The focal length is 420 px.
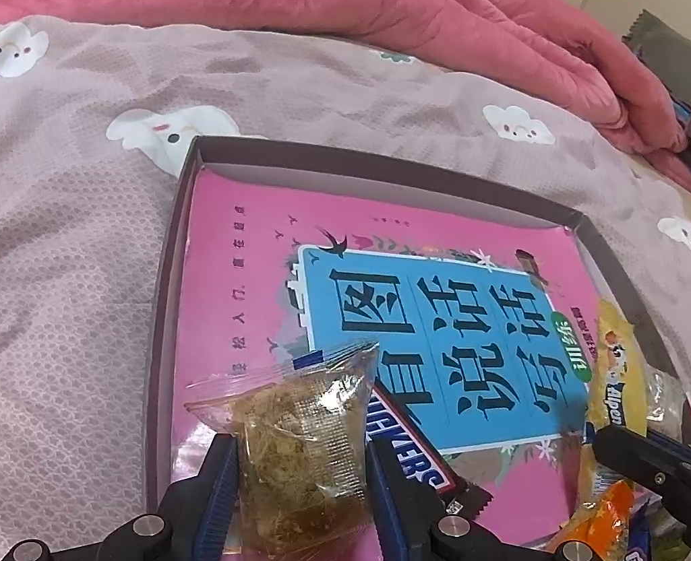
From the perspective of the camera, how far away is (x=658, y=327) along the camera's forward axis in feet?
0.932

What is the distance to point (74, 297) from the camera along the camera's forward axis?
0.504 ft

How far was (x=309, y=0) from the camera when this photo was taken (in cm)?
52.2

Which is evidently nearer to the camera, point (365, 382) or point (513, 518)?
point (365, 382)

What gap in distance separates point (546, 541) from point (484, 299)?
137 millimetres

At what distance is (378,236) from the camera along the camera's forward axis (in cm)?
24.3

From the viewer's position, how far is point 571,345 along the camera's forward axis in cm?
23.5

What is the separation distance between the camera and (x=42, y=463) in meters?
0.104

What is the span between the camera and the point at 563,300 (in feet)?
0.862

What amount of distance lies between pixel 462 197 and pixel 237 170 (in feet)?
0.502

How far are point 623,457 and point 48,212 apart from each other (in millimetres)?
294

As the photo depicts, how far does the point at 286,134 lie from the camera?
0.294 metres

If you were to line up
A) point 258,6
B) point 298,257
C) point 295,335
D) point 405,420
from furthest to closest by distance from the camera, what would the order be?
point 258,6 > point 298,257 > point 295,335 > point 405,420

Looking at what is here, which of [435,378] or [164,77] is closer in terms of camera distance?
[435,378]

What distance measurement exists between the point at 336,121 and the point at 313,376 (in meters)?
0.260

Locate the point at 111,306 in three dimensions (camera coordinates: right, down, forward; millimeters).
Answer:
(-98, 9, 155)

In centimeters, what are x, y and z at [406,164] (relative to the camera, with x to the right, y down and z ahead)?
(4.0, -7.5, 26.0)
